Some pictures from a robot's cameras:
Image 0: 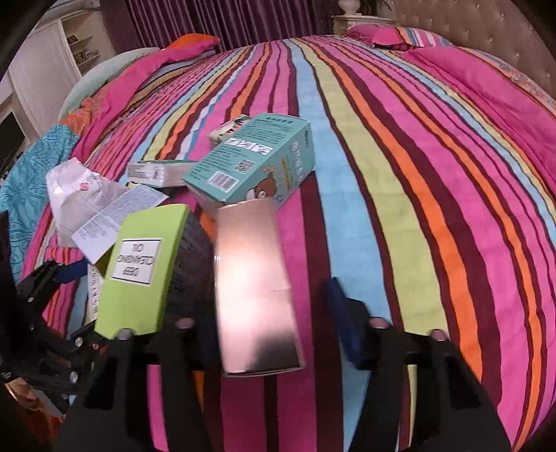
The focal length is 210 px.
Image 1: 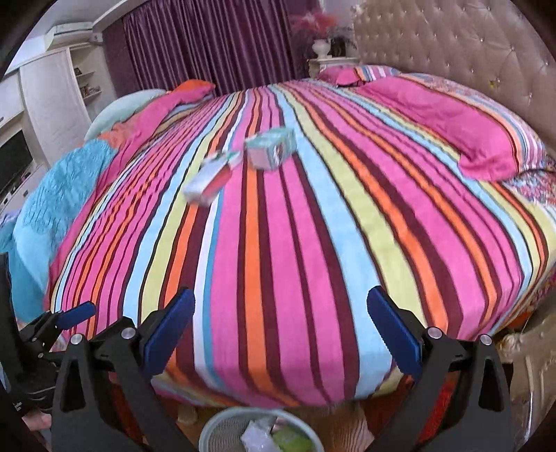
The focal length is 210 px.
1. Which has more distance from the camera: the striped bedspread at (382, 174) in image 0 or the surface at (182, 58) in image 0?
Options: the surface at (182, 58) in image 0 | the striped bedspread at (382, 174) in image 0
the surface at (182, 58) in image 0
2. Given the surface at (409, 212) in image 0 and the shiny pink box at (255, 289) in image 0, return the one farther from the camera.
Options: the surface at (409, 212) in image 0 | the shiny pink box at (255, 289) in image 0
the surface at (409, 212) in image 0
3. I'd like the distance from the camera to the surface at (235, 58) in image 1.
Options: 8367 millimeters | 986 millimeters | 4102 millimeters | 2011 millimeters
2011 millimeters
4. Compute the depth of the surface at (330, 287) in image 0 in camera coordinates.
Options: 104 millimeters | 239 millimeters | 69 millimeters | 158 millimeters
104 millimeters
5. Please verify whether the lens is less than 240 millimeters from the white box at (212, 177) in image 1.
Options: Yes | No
No
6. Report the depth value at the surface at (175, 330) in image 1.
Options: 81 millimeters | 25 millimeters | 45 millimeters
81 millimeters
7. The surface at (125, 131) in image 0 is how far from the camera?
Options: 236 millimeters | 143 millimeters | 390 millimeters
390 millimeters
